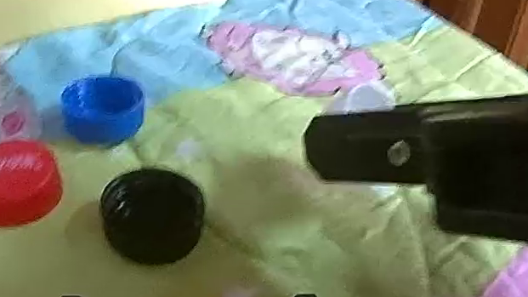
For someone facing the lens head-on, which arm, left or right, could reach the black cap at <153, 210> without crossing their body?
right
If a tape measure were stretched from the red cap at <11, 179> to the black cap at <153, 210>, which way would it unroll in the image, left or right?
right
